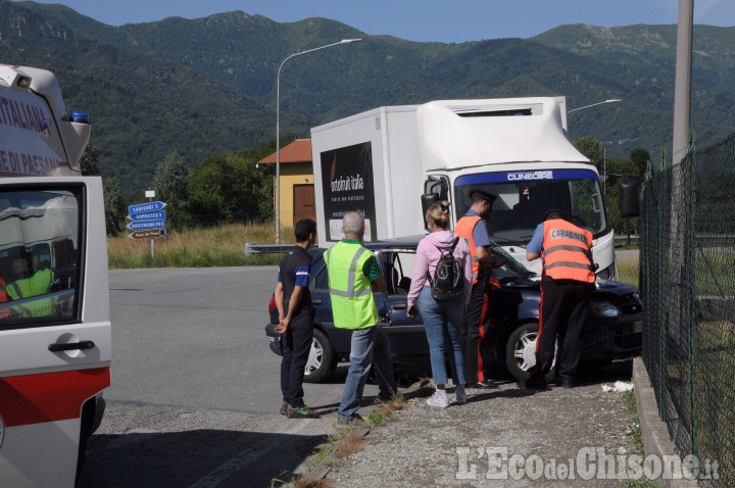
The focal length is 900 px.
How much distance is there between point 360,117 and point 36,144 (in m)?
8.39

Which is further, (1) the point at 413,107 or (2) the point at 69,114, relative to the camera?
(1) the point at 413,107

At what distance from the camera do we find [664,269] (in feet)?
20.3

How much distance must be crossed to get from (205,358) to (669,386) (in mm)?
6656

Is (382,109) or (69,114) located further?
(382,109)

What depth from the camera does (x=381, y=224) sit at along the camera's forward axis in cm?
1316

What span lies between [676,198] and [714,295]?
1.67 meters

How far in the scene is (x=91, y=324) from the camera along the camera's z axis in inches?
170

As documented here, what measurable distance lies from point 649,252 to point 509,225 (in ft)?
13.3

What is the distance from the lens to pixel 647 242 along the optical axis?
25.3 feet

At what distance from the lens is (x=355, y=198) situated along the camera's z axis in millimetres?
14086

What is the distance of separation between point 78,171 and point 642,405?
430 cm

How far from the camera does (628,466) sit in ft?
18.0

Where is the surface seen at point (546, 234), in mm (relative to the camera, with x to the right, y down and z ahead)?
(1648, -89, 8305)

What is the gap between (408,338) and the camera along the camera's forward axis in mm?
8820

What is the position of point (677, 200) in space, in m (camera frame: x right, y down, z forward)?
(1.85, -0.26, 5.40)

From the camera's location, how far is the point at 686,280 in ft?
15.0

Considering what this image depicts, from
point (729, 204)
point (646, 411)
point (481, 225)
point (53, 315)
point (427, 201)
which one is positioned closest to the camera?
point (729, 204)

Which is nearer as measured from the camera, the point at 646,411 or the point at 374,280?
the point at 646,411

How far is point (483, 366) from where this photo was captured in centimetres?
878

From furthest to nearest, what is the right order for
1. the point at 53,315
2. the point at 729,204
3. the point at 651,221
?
the point at 651,221, the point at 53,315, the point at 729,204

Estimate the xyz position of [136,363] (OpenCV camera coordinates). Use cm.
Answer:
(-278, 144, 1086)

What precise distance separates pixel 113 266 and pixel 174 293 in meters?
12.4
